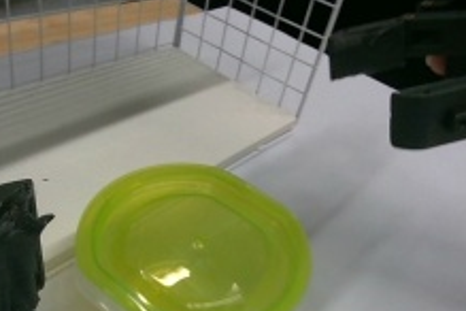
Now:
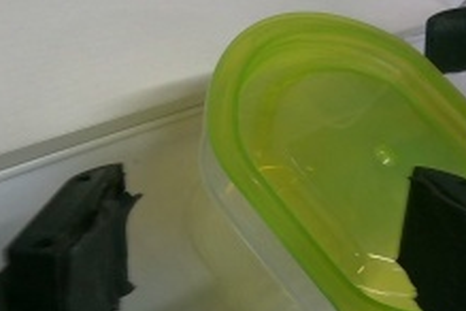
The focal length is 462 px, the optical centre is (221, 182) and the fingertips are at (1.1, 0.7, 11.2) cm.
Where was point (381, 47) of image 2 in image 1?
[199, 175]
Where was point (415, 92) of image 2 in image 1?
[225, 195]
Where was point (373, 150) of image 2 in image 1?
[191, 243]
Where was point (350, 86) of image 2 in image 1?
[176, 207]
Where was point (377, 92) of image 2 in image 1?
[196, 205]
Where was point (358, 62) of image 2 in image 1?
[183, 188]
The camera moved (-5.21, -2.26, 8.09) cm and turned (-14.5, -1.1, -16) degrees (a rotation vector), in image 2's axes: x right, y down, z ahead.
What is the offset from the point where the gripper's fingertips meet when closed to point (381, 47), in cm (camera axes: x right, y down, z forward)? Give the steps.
In image 1: (199, 175)
Lens distortion: small
Corrected for the turn = (199, 175) rotated by (14.5, 1.1, 16) degrees = (227, 52)
Shift in x = 227 - 381 = -154 px
Pixels from centre = 227 - 221 = 6 px
Depth = (focal length * move right - pixels from centre * move ahead) / shift = (462 * (-5.21) - 6 * 8.09) / (-154) = (-2407.02 - 48.54) / (-154) = -2455.56 / (-154) = 15.9 cm
Right of the camera = (x - centre x) * depth / focal length = (381 - 221) * 15.9 / 462 = 5.5 cm
Down from the camera = (y - centre y) * depth / focal length = (47 - 182) * 15.9 / 462 = -4.6 cm
From the fingertips = (right, down, depth) - fingertips = (5.5, -4.6, 15.9) - (1.1, 0.7, 11.2) = (4.4, -5.3, 4.7) cm
If I closed now, would that point be between the fingertips? no
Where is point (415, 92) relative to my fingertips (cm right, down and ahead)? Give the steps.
In image 1: (225, 195)
Lens distortion: small
Corrected for the turn = (225, 195) rotated by (14.5, 1.1, 16) degrees = (247, 80)
Shift in x = 247 - 415 = -168 px
Pixels from centre = 247 - 221 = 26 px
Depth = (focal length * move right - pixels from centre * move ahead) / shift = (462 * (-5.21) - 26 * 8.09) / (-168) = (-2407.02 - 210.34) / (-168) = -2617.36 / (-168) = 15.6 cm
Right of the camera = (x - centre x) * depth / focal length = (415 - 221) * 15.6 / 462 = 6.6 cm
Down from the camera = (y - centre y) * depth / focal length = (92 - 182) * 15.6 / 462 = -3.0 cm
From the fingertips = (right, down, depth) - fingertips = (6.6, -3.0, 15.6) - (1.1, 0.7, 11.2) = (5.5, -3.7, 4.4) cm
If I closed now, would that point be between the fingertips? no
